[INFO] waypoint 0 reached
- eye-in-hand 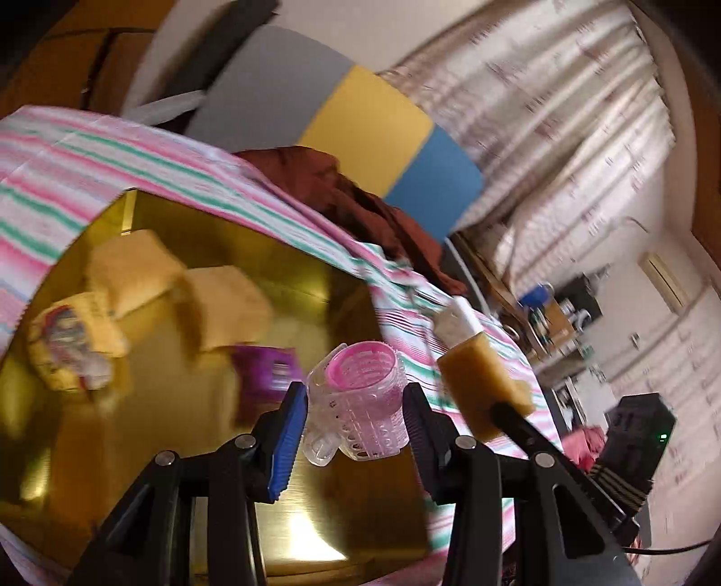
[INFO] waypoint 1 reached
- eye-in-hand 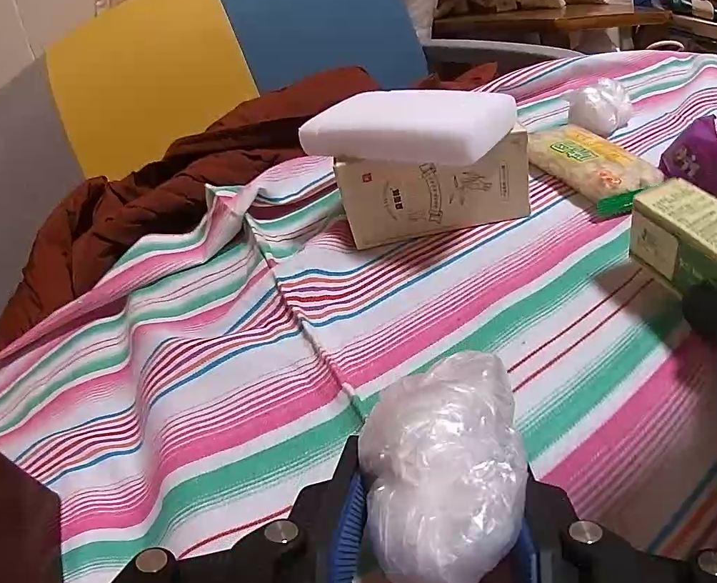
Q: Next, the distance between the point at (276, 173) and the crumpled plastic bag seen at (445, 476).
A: around 25.7 cm
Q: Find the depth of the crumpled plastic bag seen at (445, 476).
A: around 8.0 cm
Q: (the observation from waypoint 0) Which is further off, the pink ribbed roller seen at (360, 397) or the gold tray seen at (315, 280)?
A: the gold tray
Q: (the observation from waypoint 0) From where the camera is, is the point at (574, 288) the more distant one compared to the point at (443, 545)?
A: yes
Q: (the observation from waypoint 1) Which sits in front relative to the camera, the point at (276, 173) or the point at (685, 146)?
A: the point at (685, 146)
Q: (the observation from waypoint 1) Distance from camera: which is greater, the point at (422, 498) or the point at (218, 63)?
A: the point at (218, 63)
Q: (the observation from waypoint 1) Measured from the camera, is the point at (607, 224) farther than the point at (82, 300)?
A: no
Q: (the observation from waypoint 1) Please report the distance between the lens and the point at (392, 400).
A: around 10.4 cm
